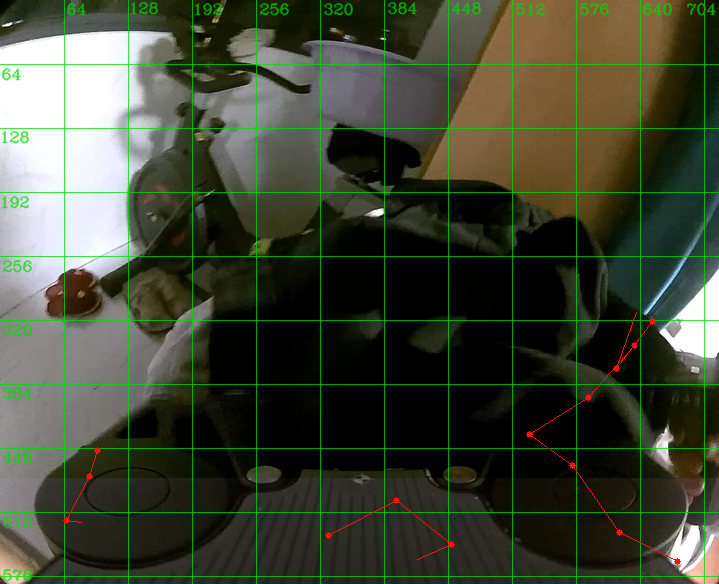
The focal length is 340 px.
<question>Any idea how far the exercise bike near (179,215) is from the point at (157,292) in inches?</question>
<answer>Roughly 13.3 inches</answer>
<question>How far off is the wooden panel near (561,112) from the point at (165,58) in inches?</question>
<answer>Roughly 52.4 inches</answer>
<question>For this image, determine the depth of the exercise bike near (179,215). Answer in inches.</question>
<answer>Roughly 38.6 inches</answer>
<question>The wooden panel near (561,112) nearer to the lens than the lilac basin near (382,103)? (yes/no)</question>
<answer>Yes</answer>
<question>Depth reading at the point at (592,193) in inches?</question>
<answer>Roughly 13.6 inches</answer>
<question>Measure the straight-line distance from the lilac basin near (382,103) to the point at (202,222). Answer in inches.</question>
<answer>Roughly 27.9 inches</answer>
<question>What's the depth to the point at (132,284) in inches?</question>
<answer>Roughly 43.6 inches</answer>
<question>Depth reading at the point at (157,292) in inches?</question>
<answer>Roughly 43.8 inches</answer>
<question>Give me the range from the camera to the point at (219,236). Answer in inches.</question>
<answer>Roughly 40.3 inches</answer>
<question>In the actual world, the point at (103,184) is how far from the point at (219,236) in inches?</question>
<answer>Roughly 23.8 inches</answer>
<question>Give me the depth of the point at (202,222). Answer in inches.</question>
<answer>Roughly 39.2 inches</answer>
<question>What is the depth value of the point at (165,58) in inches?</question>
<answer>Roughly 34.1 inches</answer>
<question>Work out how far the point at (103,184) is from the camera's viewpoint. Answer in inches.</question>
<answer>Roughly 38.1 inches</answer>
